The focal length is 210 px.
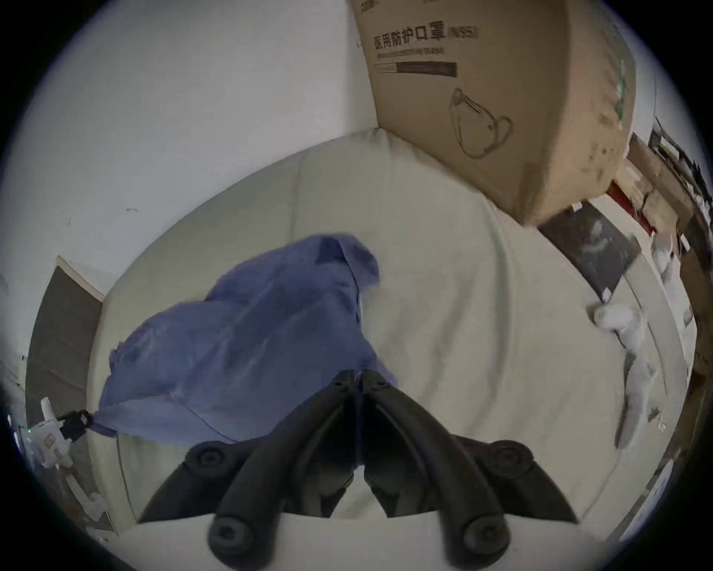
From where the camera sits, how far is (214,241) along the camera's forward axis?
0.386 m

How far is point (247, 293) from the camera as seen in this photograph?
24.7 centimetres

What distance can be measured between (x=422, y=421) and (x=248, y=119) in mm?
731

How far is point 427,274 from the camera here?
0.240 metres

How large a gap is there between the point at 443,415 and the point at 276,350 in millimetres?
178

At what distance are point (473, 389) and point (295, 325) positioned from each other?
191 mm

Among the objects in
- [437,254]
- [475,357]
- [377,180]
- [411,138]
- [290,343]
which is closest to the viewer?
[475,357]

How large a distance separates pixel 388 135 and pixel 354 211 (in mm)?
369

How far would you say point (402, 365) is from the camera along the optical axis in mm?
191

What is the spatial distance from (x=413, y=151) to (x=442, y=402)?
0.501 m

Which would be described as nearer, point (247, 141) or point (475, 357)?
point (475, 357)

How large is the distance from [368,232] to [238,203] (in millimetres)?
377

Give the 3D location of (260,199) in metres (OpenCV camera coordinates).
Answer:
(-0.223, -0.199, 0.431)

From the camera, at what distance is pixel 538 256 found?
218mm

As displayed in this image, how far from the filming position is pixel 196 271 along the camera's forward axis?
34.8 cm

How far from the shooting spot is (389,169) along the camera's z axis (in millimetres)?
386

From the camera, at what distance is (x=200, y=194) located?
0.541m

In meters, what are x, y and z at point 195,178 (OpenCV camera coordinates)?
(-0.519, -0.346, 0.496)

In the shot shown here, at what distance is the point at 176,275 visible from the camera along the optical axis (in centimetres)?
36.5

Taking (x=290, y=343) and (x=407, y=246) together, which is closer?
(x=290, y=343)

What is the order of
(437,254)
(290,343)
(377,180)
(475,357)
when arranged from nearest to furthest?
(475,357) < (290,343) < (437,254) < (377,180)

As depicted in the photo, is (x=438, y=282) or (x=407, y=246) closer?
(x=438, y=282)

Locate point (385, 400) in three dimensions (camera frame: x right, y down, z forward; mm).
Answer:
(12, 45, 75)
